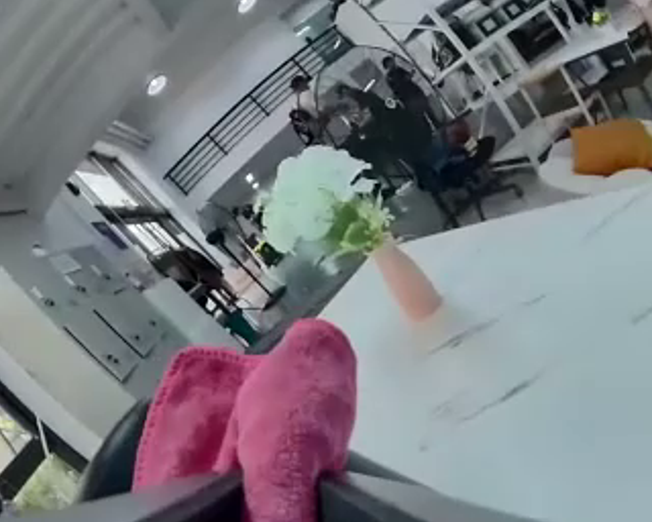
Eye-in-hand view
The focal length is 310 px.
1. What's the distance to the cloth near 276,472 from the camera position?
78 mm
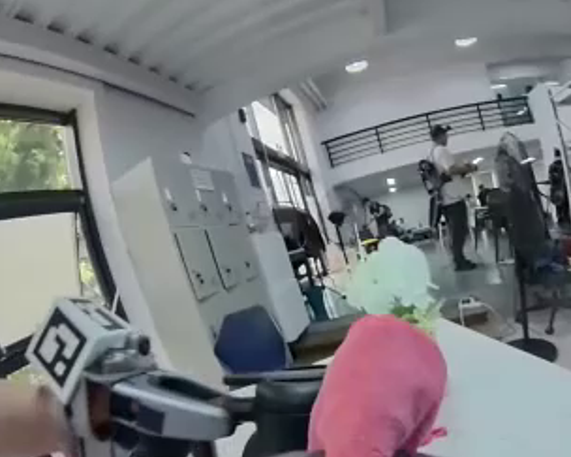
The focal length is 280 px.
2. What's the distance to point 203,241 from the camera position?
1944 mm
